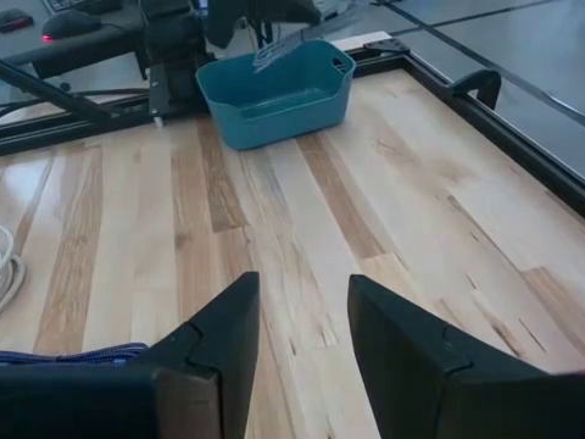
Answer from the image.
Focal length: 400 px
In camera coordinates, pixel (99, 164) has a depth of 54.9 cm.
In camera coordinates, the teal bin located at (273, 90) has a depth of 62.3 cm.
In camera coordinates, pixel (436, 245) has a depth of 38.8 cm.
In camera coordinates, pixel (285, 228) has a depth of 42.2 cm.
